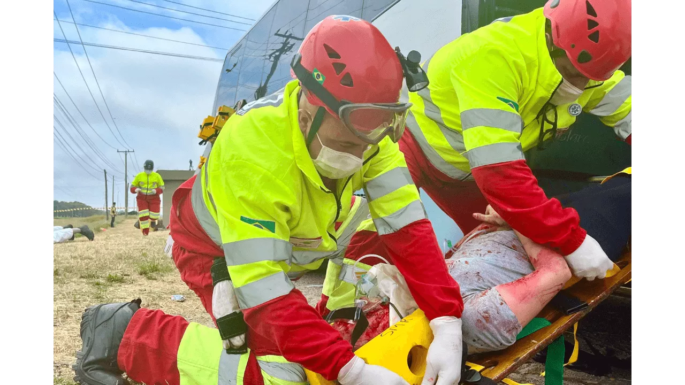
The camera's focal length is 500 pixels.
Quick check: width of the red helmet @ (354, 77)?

7.6 inches

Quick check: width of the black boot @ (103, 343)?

4.5 inches

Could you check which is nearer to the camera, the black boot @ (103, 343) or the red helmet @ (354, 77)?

The red helmet

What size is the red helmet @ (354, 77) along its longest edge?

11.0 inches

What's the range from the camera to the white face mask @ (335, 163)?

43.4 inches

